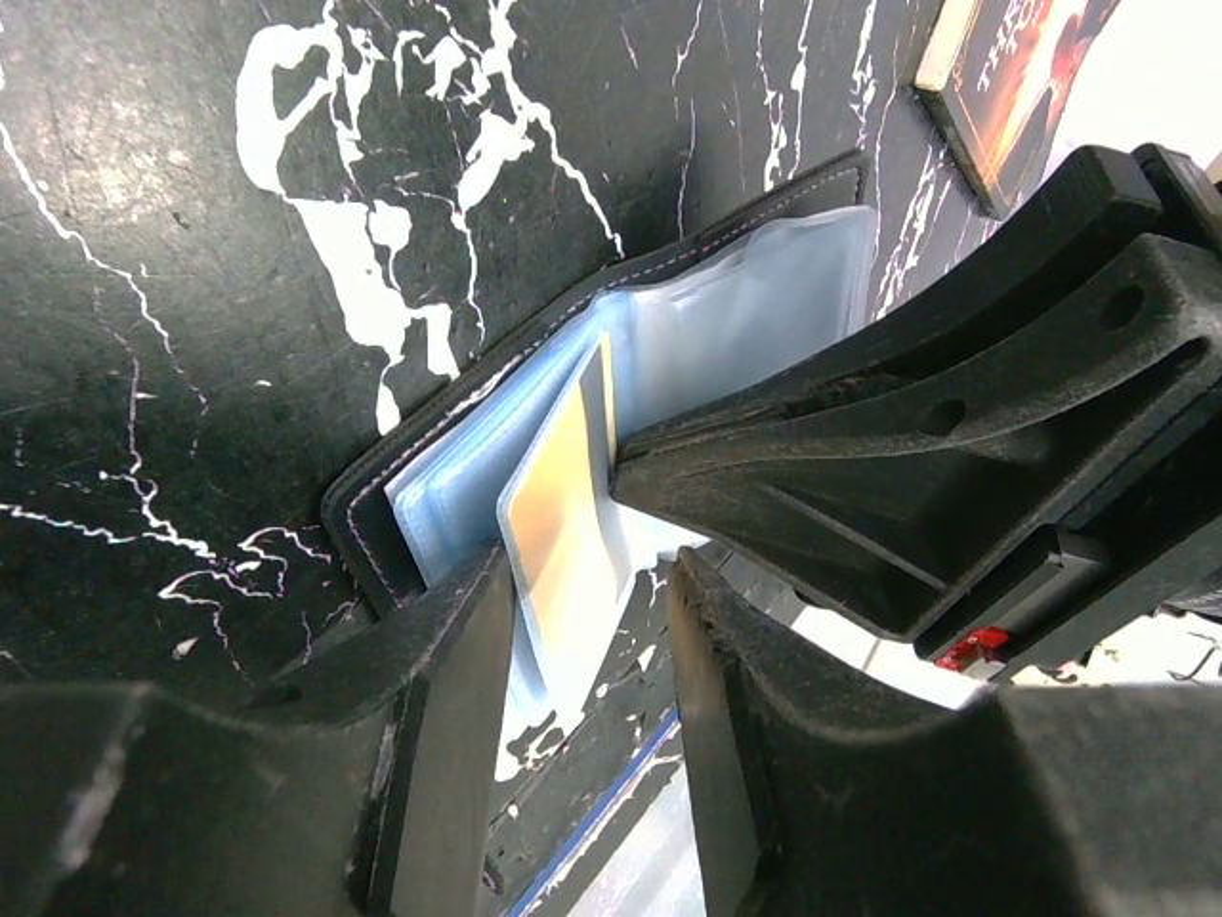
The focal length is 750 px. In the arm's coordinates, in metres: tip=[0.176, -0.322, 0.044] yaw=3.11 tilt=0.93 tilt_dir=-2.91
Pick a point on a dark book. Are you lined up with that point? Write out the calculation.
Dark book: at (1003, 58)
Where the gripper would land if lowered straight down: (538, 531)
Gap right in the image ≈ 0.285 m
Gap up in the image ≈ 0.052 m
Image right, in the arm's axes = (cos(yaw), sin(yaw)) = (cos(3.11), sin(3.11)) = (-1.000, 0.032)
Image up, in the arm's axes = (-sin(yaw), cos(yaw)) = (-0.032, -1.000)
Move = gap right × image right + gap up × image up = 0.285 × (-1.000, 0.032) + 0.052 × (-0.032, -1.000) = (-0.287, -0.043) m
Target = tip + move = (0.176, -0.322) + (-0.287, -0.043) = (-0.111, -0.365) m
Distance to move = √((-0.287)² + (-0.043)²) = 0.290 m
Lined up (within 0.02 m)? 0.290 ≥ 0.02, so no
